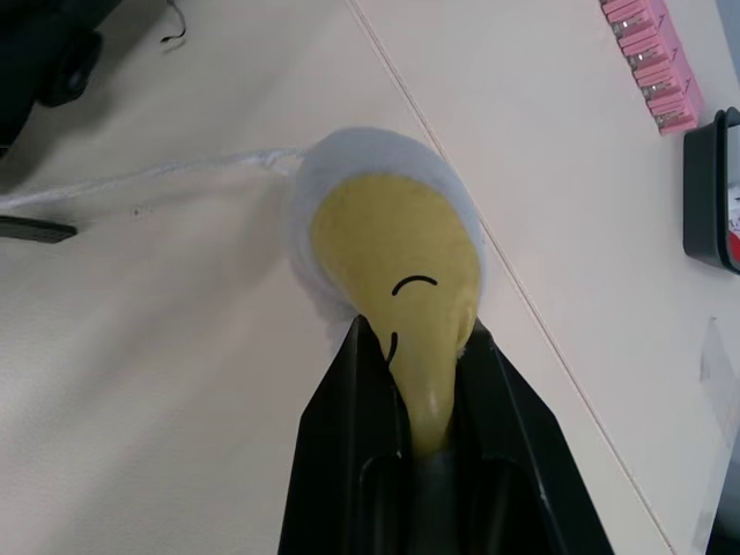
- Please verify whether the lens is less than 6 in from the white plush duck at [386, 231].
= Yes
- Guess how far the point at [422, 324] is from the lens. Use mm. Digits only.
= 67
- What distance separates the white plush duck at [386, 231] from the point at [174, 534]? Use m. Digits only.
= 0.102
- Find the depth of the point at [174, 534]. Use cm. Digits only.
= 11.9
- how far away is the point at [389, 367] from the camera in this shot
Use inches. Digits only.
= 2.6
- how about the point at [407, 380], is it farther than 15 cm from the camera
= No
